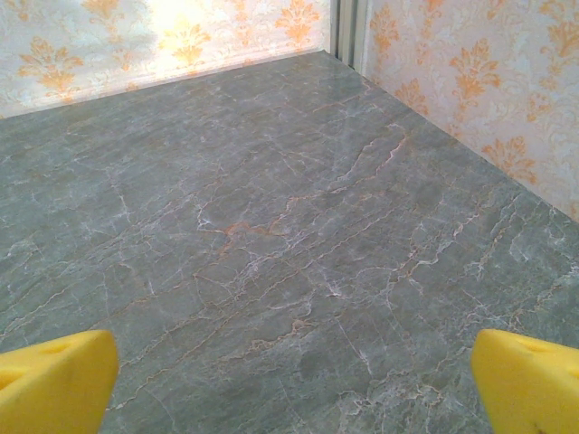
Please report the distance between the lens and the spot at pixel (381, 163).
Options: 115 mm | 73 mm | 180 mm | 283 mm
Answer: 283 mm
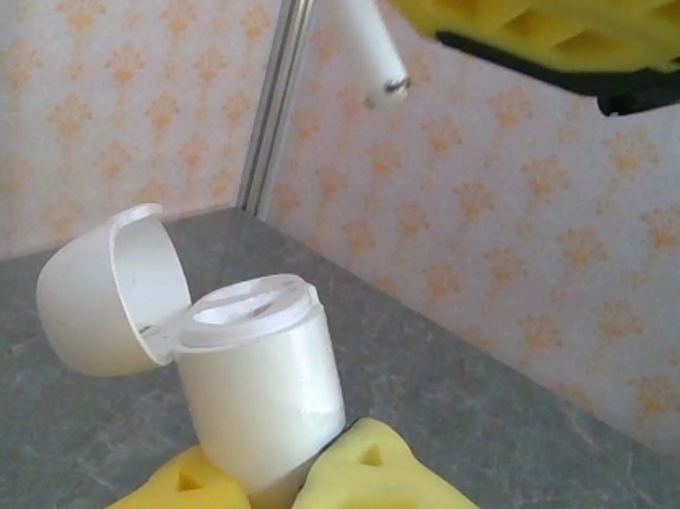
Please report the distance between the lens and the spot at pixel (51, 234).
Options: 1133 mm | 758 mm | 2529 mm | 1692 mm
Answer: 758 mm
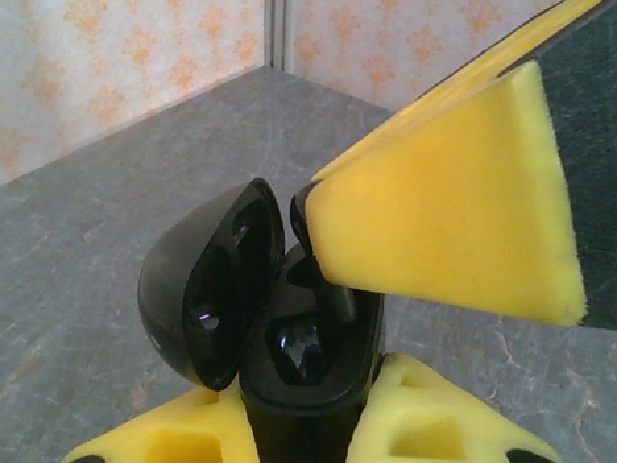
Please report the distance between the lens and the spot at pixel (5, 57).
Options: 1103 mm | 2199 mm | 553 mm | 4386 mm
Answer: 553 mm
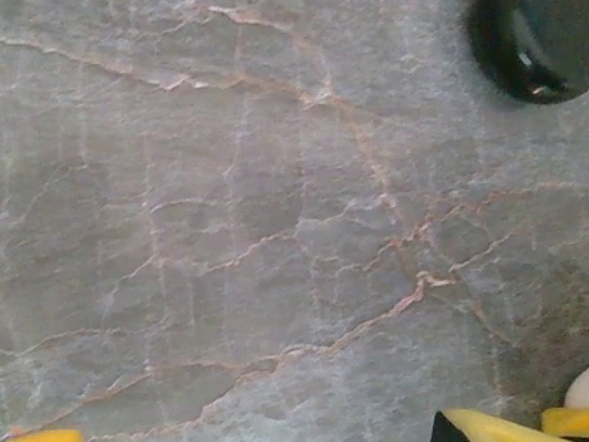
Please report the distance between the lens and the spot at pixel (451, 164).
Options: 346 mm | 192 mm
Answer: 192 mm
